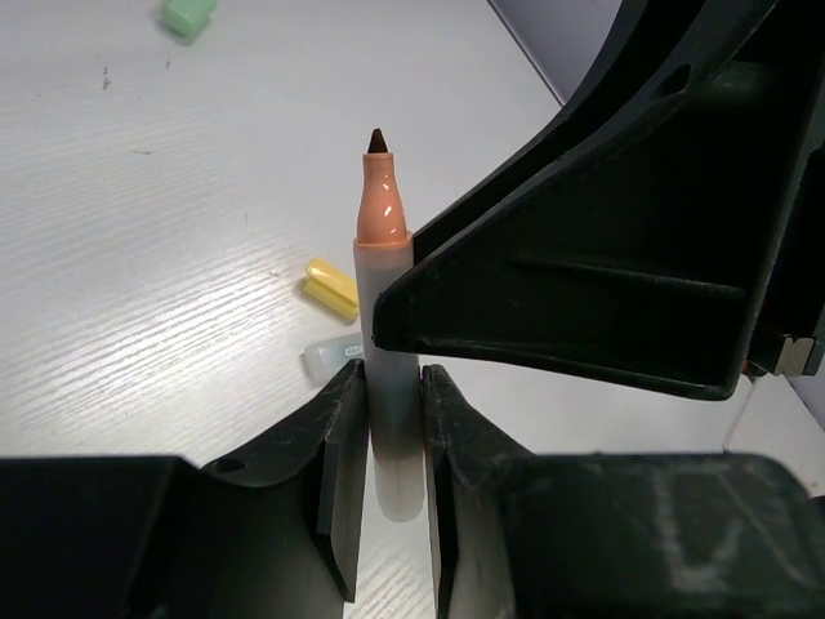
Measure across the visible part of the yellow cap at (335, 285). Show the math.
Real size ≈ 2.2 cm
Edges: (324, 303), (343, 273)
Apparent size = √((343 - 324)² + (303 - 273)²) = 36 px
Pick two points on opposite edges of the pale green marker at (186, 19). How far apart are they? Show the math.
Real size ≈ 2.9 cm
Edges: (163, 19), (208, 19)
Apparent size = 208 - 163 = 45 px
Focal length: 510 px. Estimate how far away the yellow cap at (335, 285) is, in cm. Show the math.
Depth = focal length × real size / apparent size = 510 × 2.2 / 36 = 31.2 cm
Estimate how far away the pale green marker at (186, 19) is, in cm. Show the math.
Depth = focal length × real size / apparent size = 510 × 2.9 / 45 = 32.9 cm
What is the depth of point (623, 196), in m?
0.106
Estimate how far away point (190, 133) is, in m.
0.325
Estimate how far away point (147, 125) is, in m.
0.312
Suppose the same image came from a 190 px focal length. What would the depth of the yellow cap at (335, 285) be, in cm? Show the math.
Depth = focal length × real size / apparent size = 190 × 2.2 / 36 = 11.6 cm
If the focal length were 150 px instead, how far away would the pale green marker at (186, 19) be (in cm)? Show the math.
Depth = focal length × real size / apparent size = 150 × 2.9 / 45 = 9.7 cm
